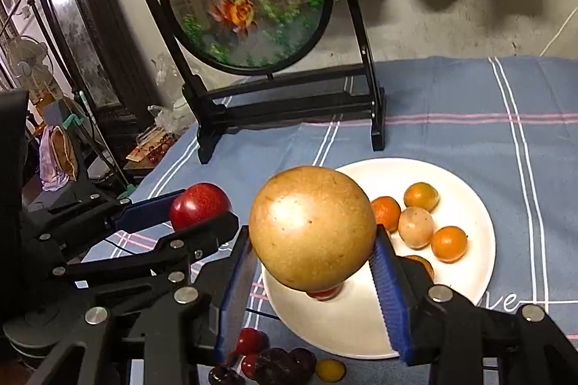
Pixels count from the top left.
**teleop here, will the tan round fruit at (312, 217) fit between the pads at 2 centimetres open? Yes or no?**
no

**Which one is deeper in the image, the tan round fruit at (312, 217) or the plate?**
the plate

